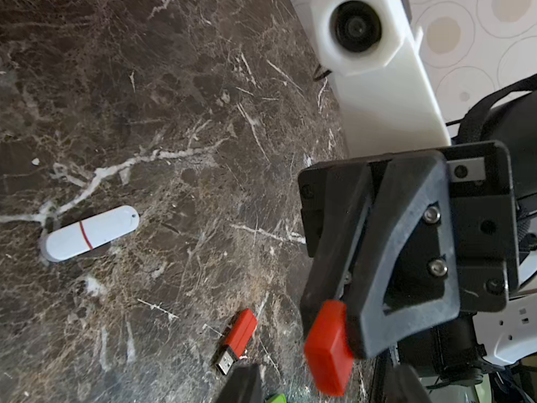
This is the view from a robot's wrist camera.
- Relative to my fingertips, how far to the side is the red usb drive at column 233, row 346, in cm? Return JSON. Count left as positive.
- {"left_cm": 7.0}
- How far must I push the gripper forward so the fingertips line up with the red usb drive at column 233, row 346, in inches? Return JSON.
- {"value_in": 5.6}
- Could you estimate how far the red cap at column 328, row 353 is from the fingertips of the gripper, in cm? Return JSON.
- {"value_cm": 0.8}
